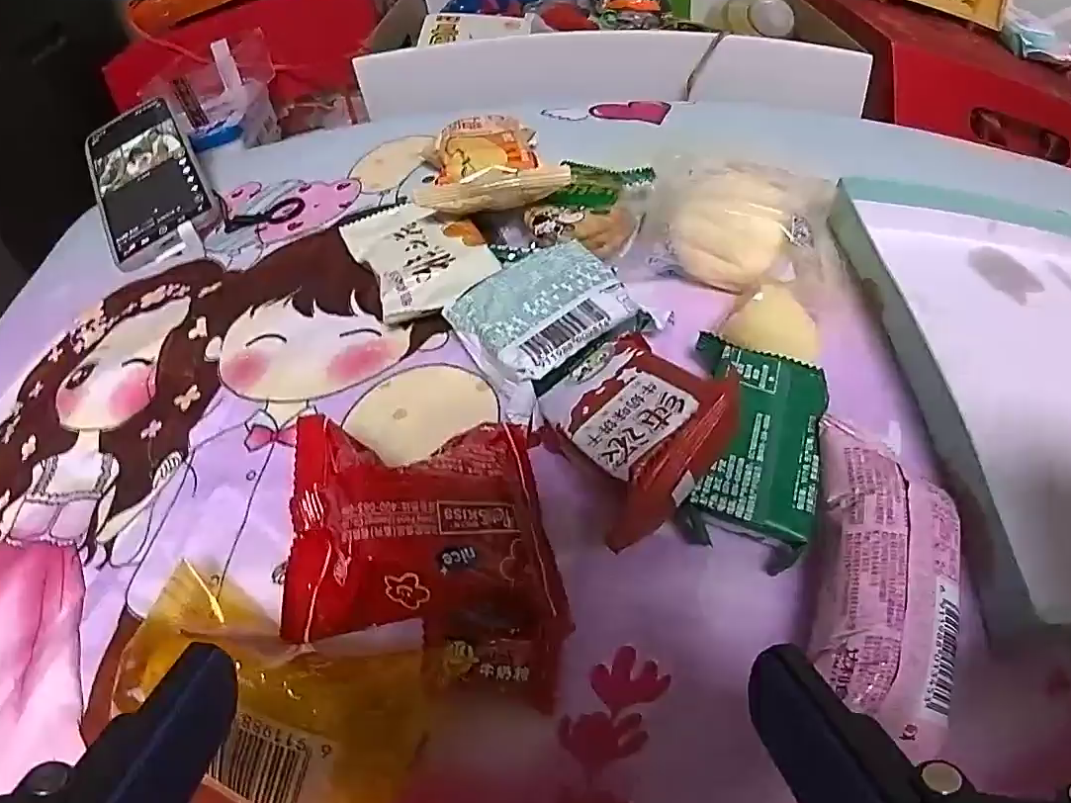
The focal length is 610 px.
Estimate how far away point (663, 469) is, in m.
0.154
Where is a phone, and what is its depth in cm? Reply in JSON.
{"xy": [147, 181], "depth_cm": 33.7}
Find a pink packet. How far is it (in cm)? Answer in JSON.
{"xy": [884, 636], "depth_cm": 12.8}
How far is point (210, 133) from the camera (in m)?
0.422
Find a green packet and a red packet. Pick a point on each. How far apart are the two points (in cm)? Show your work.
Green packet: pixel (763, 489), depth ~ 17.1 cm
Red packet: pixel (439, 538), depth ~ 16.3 cm
Offset in the image plane ~ 9.7 cm
Depth offset = 17.1 - 16.3 = 0.8 cm
Straight-line distance = sqrt(offset in the image plane**2 + depth offset**2) = sqrt(9.7**2 + 0.8**2) = 9.7 cm
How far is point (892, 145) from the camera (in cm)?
30.7
